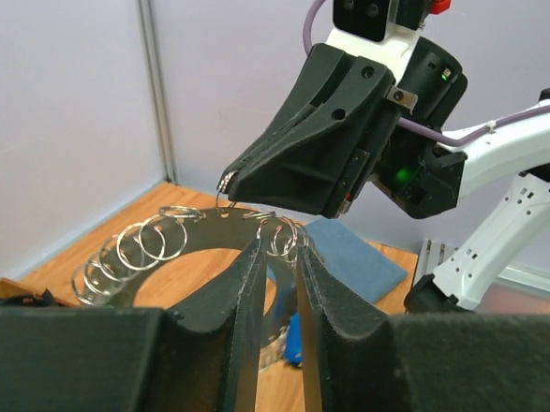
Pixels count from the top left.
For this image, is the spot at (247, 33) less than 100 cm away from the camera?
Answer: Yes.
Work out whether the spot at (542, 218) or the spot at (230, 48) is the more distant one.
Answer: The spot at (230, 48).
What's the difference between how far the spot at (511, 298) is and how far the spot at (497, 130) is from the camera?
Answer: About 34 cm.
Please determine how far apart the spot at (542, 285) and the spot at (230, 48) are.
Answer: About 83 cm.
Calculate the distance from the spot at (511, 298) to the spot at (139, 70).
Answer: About 97 cm.
